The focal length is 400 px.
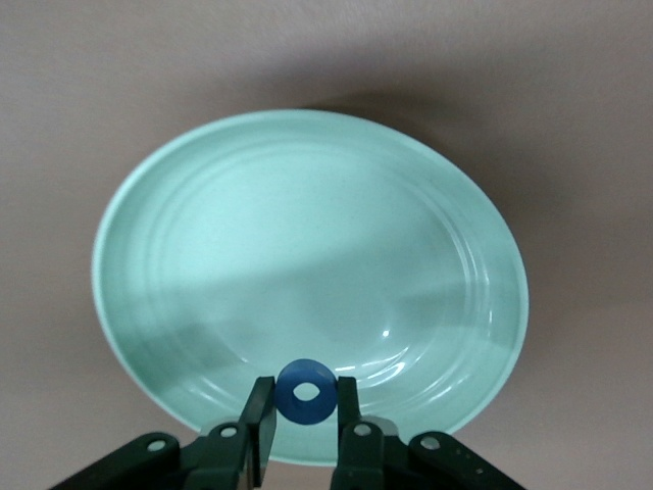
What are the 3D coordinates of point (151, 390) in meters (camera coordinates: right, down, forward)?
(-0.094, 0.075, 0.208)

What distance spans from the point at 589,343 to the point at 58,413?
13.12 inches

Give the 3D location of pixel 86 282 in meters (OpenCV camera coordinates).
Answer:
(-0.133, 0.018, 0.214)

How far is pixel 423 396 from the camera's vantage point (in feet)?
0.706

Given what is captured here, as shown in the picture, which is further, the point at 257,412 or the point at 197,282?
the point at 197,282

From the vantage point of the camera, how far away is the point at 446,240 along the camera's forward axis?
177 millimetres

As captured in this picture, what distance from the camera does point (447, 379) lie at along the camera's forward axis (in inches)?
8.16

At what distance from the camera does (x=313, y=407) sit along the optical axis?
153mm

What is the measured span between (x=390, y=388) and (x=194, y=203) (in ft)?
0.471

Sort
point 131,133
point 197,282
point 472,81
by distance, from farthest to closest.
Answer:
point 197,282 → point 131,133 → point 472,81

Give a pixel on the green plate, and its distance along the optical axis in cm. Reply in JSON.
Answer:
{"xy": [306, 226], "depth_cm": 18.2}

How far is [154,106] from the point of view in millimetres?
167

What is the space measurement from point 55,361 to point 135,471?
19.1 centimetres

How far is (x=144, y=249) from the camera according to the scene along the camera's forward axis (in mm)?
186

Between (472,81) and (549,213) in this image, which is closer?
(472,81)

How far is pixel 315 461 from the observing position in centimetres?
22.7

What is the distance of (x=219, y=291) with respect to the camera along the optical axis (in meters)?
0.204

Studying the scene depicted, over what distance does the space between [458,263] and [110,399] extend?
23.5 cm
